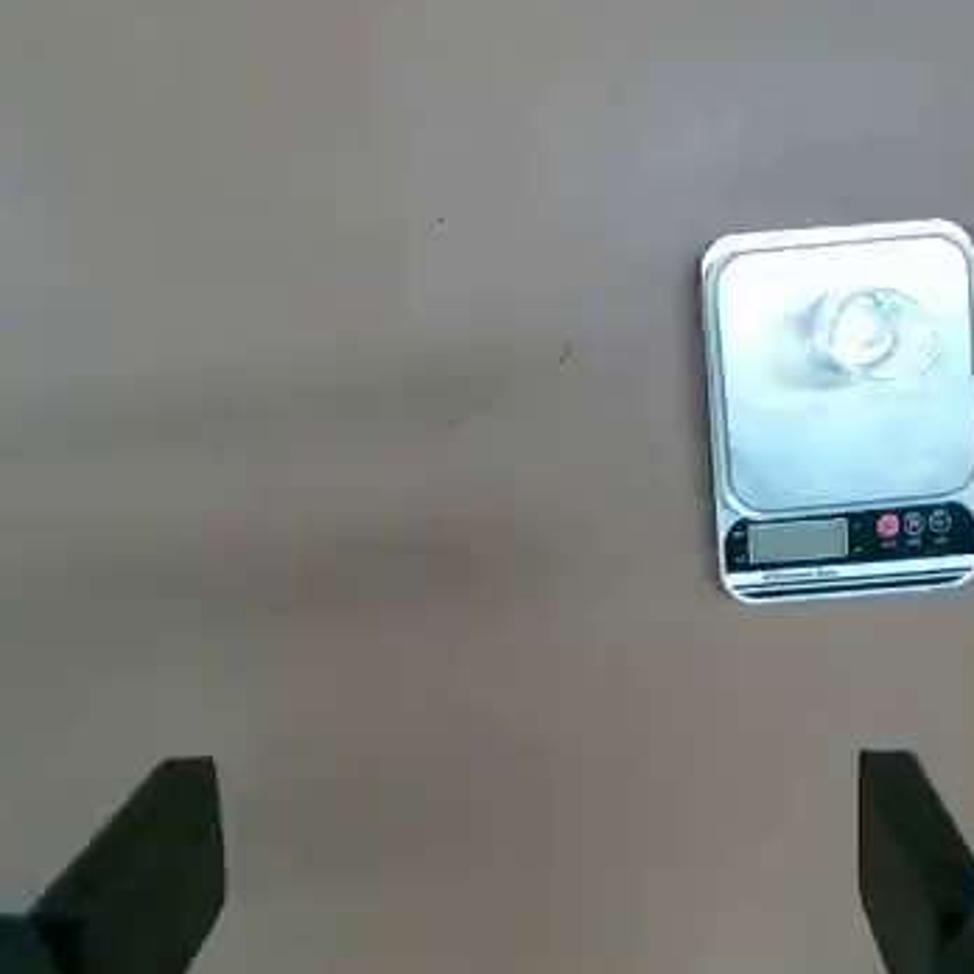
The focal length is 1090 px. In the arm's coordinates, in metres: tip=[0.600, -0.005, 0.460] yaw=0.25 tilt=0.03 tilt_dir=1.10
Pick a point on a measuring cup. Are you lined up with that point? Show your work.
Measuring cup: pixel (866, 331)
Going straight down, the gripper lands at: (582, 399)
Gap right in the image ~ 0.149 m
Gap up in the image ~ 0.038 m
Image right, in the arm's axes = (cos(yaw), sin(yaw)) = (cos(0.25), sin(0.25)) = (0.969, 0.247)
Image up, in the arm's axes = (-sin(yaw), cos(yaw)) = (-0.247, 0.969)
Move = gap right * image right + gap up * image up = 0.149 * (0.969, 0.247) + 0.038 * (-0.247, 0.969) = (0.135, 0.074) m
Goal = tip + move = (0.600, -0.005) + (0.135, 0.074) = (0.735, 0.069) m
Distance to move = sqrt(0.135**2 + 0.074**2) = 0.154 m
Lined up (within 0.02 m)? 0.154 >= 0.02, so no
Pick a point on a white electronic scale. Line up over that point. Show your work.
White electronic scale: pixel (841, 418)
Going straight down, the gripper lands at: (582, 399)
Gap right in the image ~ 0.138 m
Gap up in the image ~ -0.008 m
Image right, in the arm's axes = (cos(yaw), sin(yaw)) = (cos(0.25), sin(0.25)) = (0.969, 0.247)
Image up, in the arm's axes = (-sin(yaw), cos(yaw)) = (-0.247, 0.969)
Move = gap right * image right + gap up * image up = 0.138 * (0.969, 0.247) + (-0.008) * (-0.247, 0.969) = (0.136, 0.026) m
Goal = tip + move = (0.600, -0.005) + (0.136, 0.026) = (0.736, 0.021) m
Distance to move = sqrt(0.136**2 + 0.026**2) = 0.138 m
Lined up to begin with (within 0.02 m)? 0.138 >= 0.02, so no
